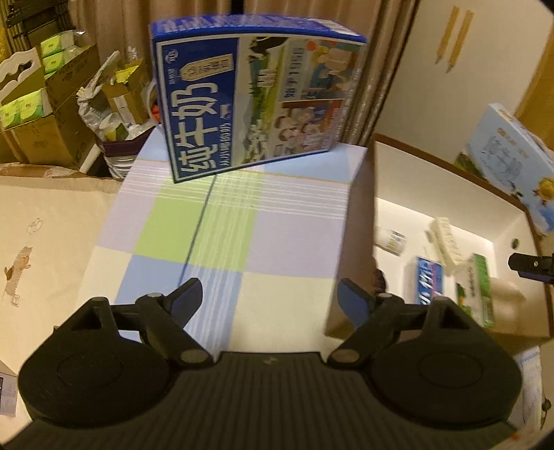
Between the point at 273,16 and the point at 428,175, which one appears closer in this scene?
the point at 273,16

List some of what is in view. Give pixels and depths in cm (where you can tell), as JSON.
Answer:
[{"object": "green carton", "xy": [479, 287], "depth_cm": 26.3}, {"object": "clear hair clip", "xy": [448, 241]}, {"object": "pale blue milk box", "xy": [509, 160]}, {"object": "small white pill bottle", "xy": [391, 238], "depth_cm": 34.0}, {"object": "checked tablecloth", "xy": [242, 235], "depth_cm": 33.9}, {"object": "blue packet", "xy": [427, 280], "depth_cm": 29.1}]

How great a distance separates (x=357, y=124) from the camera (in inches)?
49.89

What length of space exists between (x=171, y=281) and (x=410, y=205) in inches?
15.14

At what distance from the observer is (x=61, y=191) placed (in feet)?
2.19

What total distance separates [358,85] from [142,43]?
1.17 meters

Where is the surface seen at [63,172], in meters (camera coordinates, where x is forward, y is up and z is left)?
(0.712, 0.176, 0.764)

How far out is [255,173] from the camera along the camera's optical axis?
16.01 inches

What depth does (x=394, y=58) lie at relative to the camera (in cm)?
96.1

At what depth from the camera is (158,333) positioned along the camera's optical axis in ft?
0.23

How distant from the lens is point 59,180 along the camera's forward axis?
69.2 centimetres

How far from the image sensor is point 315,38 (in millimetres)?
257

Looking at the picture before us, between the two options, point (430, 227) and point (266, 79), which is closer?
point (266, 79)

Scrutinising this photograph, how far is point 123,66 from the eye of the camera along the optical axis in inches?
28.91

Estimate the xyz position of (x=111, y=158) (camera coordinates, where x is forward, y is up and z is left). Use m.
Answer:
(0.811, 0.232, 0.594)

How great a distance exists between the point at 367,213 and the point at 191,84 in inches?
9.43

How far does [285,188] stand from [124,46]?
1.36 meters
